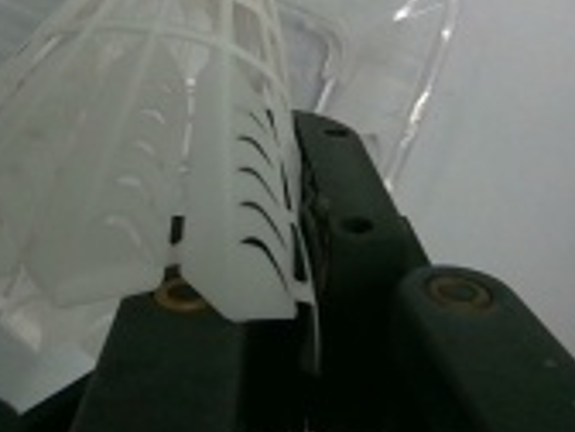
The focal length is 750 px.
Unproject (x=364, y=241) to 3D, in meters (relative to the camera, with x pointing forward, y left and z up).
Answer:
(0.084, -0.008, -0.003)

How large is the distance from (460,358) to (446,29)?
0.523 feet

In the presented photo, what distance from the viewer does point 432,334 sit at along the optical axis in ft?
0.233

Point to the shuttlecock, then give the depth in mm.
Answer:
(145,104), 88 mm

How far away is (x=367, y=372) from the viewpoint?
0.082 metres

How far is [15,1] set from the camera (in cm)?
19.0

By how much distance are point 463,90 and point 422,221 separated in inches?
1.51

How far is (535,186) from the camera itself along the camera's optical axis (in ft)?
0.717

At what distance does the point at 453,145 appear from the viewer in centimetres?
21.4

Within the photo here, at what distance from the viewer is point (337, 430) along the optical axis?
8.3 centimetres

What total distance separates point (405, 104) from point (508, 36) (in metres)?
0.036

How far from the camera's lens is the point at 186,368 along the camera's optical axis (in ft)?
0.215

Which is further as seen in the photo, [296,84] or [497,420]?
[296,84]

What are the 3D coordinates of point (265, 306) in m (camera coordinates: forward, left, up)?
(0.077, 0.002, -0.009)

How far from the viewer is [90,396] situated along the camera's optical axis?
0.061 metres

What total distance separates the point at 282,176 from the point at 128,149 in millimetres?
19
